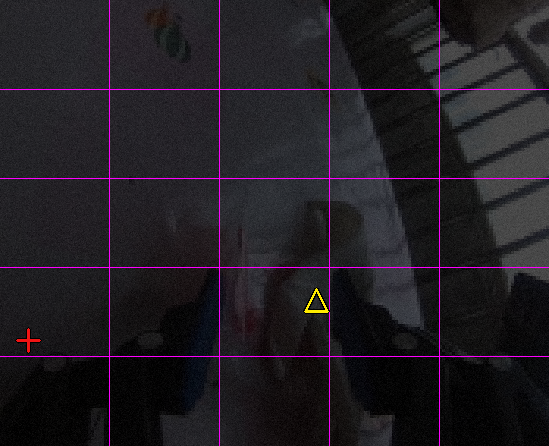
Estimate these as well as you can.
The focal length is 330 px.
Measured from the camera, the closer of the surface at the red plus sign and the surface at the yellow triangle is the surface at the red plus sign.
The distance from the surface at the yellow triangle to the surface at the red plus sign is 138 mm.
